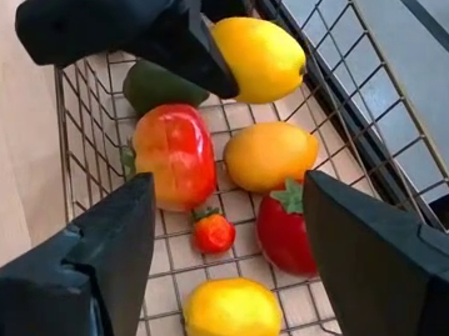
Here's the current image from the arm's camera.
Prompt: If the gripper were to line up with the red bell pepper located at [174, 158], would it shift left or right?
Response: Left.

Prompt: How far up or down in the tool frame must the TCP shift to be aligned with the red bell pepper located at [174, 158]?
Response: Down by 2.6 inches.

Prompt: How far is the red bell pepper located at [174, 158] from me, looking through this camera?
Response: 11.3 inches.

